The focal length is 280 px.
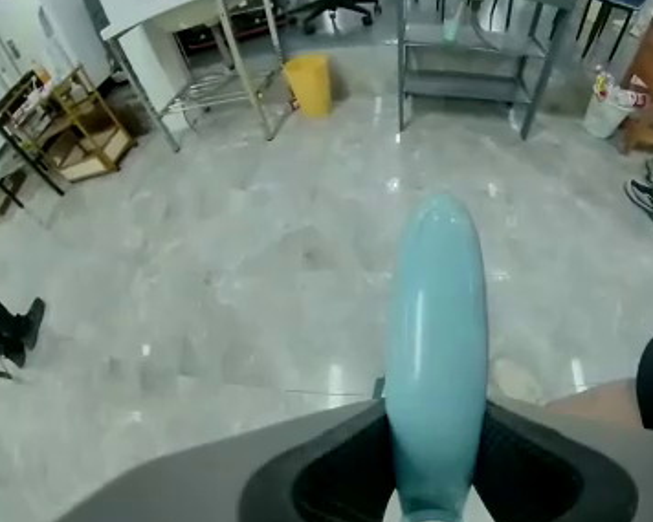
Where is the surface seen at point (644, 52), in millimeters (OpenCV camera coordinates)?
(1547, -1229, 638)

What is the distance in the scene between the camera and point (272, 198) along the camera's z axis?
1.266 metres

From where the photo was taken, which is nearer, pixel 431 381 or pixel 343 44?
pixel 431 381

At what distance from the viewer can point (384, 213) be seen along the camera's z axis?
3.528ft

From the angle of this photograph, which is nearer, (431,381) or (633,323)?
(431,381)

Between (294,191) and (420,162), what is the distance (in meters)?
0.574

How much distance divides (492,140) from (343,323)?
3.731 ft

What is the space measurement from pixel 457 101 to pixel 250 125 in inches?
47.57

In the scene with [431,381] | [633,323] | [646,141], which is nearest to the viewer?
[431,381]

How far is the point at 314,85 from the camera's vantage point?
1357mm

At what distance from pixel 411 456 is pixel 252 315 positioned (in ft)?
3.222

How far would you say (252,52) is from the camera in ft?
5.170

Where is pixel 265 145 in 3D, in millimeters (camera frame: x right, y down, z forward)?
(-342, -595, 1488)

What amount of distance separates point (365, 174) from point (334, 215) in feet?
0.811

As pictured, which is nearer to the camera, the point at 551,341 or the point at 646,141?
the point at 551,341

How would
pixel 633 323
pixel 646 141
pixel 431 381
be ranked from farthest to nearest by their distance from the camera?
1. pixel 646 141
2. pixel 633 323
3. pixel 431 381

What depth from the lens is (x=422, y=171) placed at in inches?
45.05

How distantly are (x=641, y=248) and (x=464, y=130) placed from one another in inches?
40.90

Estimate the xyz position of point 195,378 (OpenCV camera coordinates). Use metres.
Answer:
(-0.473, 0.391, 0.968)

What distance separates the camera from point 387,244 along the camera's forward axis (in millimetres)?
1002

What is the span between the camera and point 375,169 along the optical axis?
1.209m

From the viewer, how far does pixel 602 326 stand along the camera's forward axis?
2.036ft

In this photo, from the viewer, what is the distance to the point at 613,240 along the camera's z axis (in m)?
0.740
